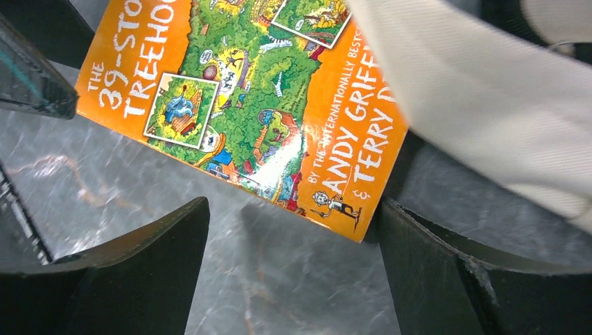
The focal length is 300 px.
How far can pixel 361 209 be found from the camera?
13.3 centimetres

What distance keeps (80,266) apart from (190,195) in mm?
119

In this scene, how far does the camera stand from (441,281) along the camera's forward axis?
0.08 m

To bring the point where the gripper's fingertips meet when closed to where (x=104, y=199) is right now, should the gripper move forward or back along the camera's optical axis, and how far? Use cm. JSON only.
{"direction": "forward", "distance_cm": 5.0}

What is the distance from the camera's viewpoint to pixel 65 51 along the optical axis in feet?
0.64

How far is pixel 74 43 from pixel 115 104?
2.22 inches

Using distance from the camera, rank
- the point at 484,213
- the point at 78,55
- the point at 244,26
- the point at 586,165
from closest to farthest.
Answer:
the point at 586,165 → the point at 484,213 → the point at 244,26 → the point at 78,55

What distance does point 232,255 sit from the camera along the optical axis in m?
0.17

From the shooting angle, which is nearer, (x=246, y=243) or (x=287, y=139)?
(x=287, y=139)

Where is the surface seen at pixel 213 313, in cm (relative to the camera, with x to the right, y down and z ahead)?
(-4.5, 8.1, 16.7)

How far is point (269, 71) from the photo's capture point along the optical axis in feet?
0.51

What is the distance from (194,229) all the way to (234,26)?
0.365 ft

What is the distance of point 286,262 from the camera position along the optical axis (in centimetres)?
16.2

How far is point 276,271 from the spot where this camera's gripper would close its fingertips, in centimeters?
4.2

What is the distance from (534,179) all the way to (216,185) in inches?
6.07

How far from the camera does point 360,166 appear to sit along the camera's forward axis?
13.5 cm

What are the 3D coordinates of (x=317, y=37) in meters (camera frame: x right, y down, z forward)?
(0.012, -0.065, 0.150)

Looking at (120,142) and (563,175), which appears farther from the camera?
(120,142)

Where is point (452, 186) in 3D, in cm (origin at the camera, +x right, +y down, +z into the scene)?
(7.7, 0.9, 14.7)

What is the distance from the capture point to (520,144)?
0.11 meters

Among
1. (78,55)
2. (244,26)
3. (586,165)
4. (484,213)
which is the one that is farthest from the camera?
(78,55)

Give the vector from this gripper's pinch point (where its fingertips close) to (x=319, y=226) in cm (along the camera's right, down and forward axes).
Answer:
(1.5, 1.4, 1.1)

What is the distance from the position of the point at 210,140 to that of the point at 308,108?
5.4 centimetres

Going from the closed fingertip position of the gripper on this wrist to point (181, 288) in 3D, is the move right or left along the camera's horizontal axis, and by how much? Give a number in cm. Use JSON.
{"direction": "left", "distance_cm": 4.1}

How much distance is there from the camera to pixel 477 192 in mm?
144

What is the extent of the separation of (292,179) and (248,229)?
4.7 cm

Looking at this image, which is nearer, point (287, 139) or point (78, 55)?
point (287, 139)
